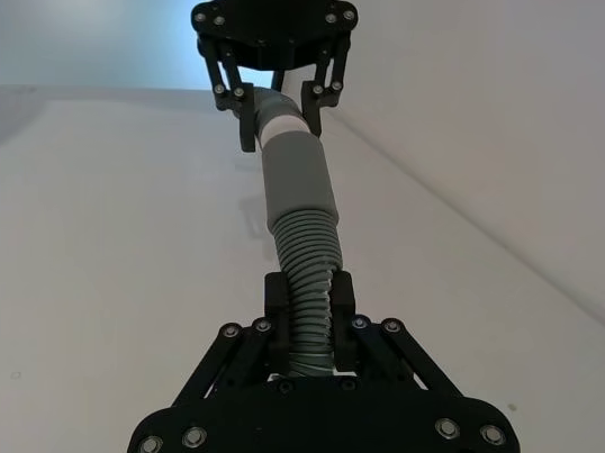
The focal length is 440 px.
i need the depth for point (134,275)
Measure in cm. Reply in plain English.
From the viewpoint of this photo, point (134,275) is 36.0 cm away.
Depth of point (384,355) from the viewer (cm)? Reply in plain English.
In this image, the depth of point (384,355) is roughly 13.5 cm.
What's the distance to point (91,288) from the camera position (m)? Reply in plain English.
The depth of point (91,288) is 0.340 m.
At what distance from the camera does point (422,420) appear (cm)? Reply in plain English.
The distance from the camera to point (422,420) is 10.5 cm.
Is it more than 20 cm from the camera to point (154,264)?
yes
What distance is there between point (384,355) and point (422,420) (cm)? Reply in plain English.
distance from point (384,355) to point (422,420) is roughly 3.2 cm
